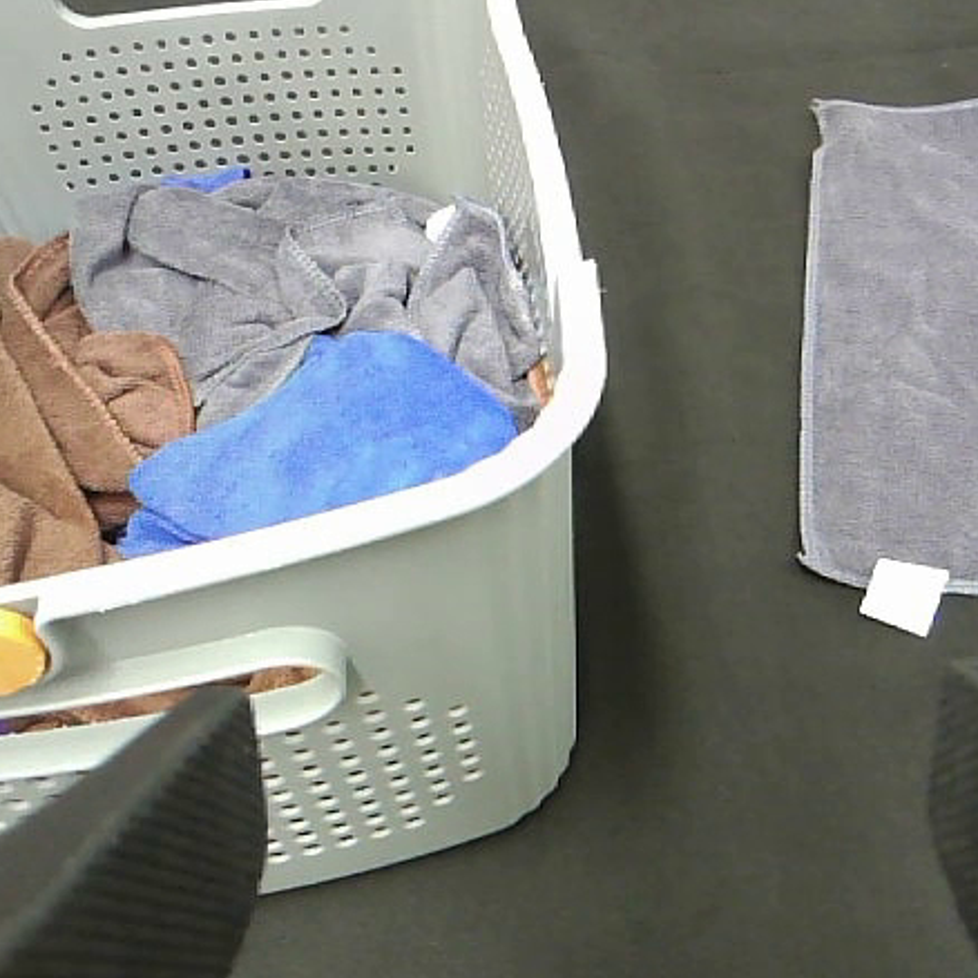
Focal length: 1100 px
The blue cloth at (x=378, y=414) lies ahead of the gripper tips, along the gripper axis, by 0.30 m.
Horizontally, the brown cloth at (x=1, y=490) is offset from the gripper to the left.
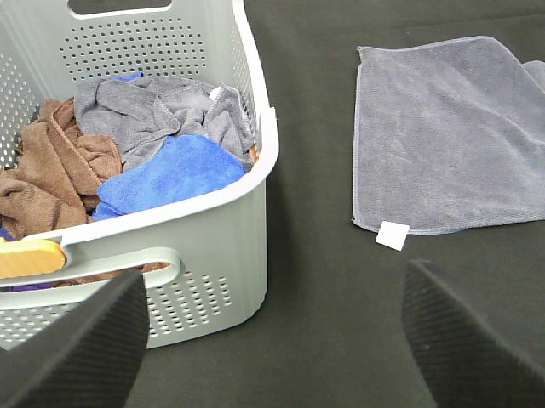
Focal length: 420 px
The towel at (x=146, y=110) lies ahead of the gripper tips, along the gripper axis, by 0.38 m.
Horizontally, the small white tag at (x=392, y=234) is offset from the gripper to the right.
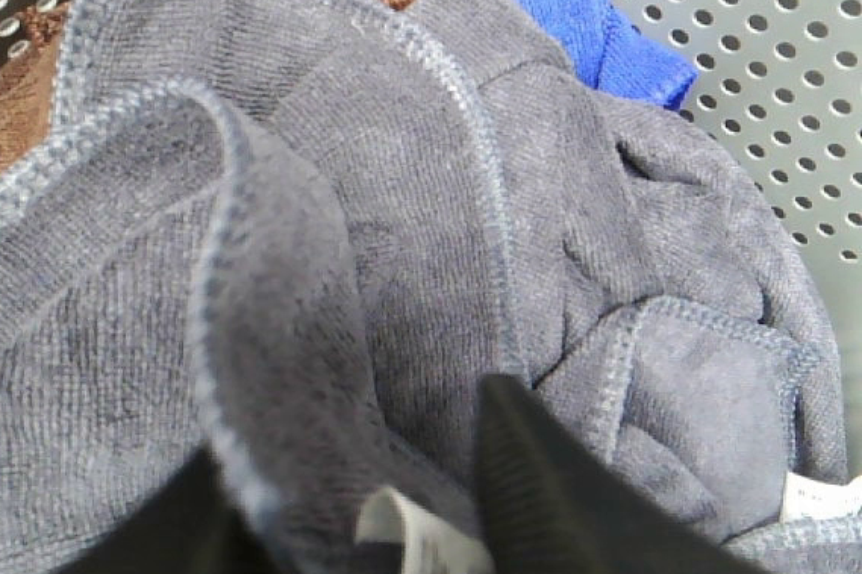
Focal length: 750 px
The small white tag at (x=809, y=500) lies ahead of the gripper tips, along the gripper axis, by 0.05 m.
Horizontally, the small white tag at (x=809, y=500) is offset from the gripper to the right.
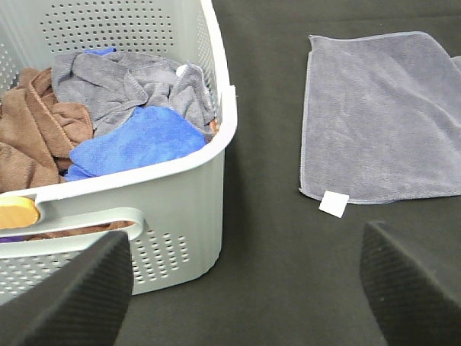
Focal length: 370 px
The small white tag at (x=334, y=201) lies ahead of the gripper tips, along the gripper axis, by 0.28 m.
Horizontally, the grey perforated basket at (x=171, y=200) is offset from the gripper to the left.
